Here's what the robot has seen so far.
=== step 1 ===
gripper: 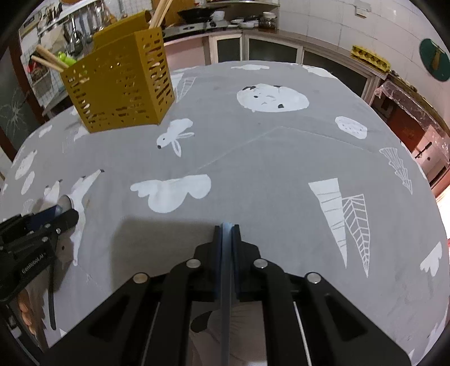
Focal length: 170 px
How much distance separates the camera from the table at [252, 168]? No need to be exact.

~16 cm

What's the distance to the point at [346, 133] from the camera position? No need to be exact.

~19 cm

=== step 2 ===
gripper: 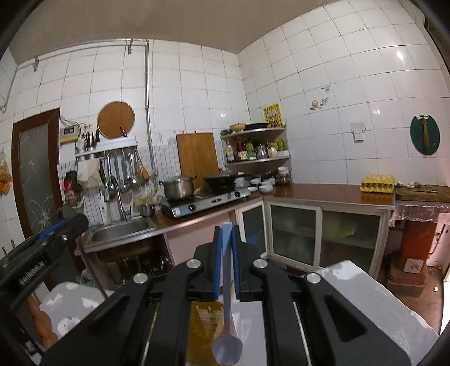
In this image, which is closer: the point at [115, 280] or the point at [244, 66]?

the point at [115, 280]

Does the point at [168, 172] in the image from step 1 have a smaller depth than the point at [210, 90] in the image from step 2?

yes

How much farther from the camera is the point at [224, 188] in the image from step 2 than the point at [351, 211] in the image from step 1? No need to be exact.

139 cm

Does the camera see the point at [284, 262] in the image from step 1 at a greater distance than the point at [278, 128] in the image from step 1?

no

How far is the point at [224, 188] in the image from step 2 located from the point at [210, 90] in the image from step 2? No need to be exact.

~123 cm

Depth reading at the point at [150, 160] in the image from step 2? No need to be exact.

~150 cm

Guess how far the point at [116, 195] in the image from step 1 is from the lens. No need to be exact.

~15 cm

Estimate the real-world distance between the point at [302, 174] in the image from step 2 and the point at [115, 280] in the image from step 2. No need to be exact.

~221 cm

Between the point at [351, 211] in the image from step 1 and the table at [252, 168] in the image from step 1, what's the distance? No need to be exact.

~10 cm

